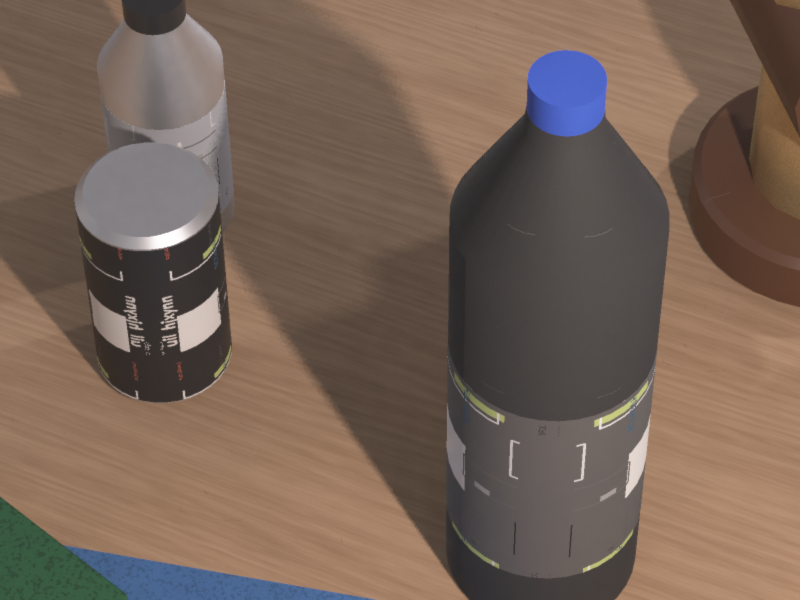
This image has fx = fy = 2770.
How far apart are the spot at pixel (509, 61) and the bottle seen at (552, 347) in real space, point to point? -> 0.41 m
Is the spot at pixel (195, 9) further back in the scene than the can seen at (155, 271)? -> Yes
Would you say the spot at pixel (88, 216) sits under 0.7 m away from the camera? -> No
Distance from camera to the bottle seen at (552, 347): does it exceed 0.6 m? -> Yes
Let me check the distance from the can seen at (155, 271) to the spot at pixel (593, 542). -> 0.23 m
